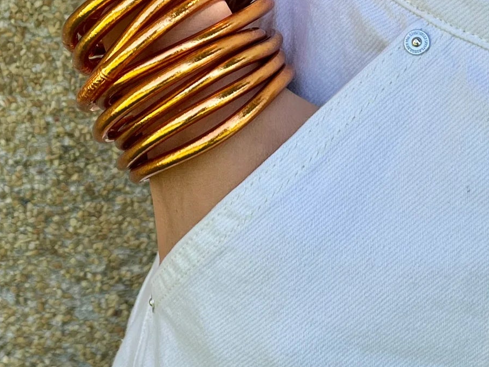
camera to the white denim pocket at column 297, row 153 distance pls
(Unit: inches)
17.1 in
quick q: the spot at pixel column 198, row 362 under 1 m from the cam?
yes
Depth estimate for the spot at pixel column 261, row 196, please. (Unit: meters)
0.437 m
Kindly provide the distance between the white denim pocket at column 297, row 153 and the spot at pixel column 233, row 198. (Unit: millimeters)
29 mm
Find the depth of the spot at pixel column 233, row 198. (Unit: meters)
0.440 m
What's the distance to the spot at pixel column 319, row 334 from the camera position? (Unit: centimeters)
43.6 cm
